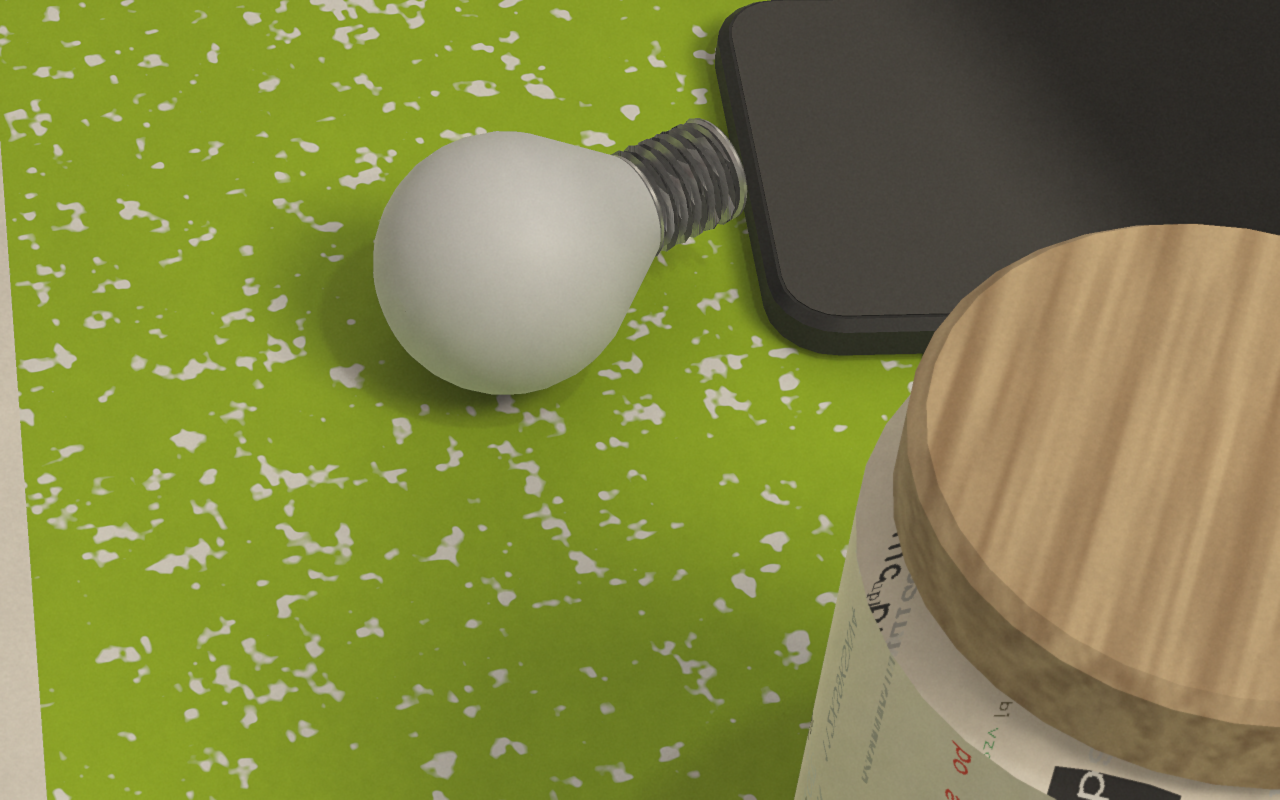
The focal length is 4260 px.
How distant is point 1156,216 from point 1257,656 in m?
0.204

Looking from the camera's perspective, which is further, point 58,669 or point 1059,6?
point 1059,6

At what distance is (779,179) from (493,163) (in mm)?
64

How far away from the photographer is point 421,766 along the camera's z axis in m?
0.588

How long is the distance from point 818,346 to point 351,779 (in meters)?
0.109

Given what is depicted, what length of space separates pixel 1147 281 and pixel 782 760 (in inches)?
4.57

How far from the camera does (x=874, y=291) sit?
64.8 cm

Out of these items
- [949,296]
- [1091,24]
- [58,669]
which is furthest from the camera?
[1091,24]

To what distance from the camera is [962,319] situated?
19.71 inches

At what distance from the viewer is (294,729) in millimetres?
590

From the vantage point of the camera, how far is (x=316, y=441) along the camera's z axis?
0.627 meters

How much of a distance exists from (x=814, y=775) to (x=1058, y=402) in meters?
0.064

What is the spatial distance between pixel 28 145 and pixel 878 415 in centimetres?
13.9

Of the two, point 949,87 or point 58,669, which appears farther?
point 949,87

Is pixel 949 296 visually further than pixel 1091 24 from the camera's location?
No

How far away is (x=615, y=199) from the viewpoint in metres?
0.622

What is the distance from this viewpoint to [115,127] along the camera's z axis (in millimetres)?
667

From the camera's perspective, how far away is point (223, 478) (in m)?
0.620

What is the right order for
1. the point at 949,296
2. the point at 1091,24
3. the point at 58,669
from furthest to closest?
the point at 1091,24 → the point at 949,296 → the point at 58,669

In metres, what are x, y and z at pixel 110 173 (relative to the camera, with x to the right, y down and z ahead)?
(-0.082, -0.035, 0.660)

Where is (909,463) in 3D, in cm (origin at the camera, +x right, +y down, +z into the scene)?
(3.1, 0.7, 48.7)

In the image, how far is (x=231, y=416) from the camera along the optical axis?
0.628m

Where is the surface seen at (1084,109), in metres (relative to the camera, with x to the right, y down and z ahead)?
(0.071, -0.046, 0.681)
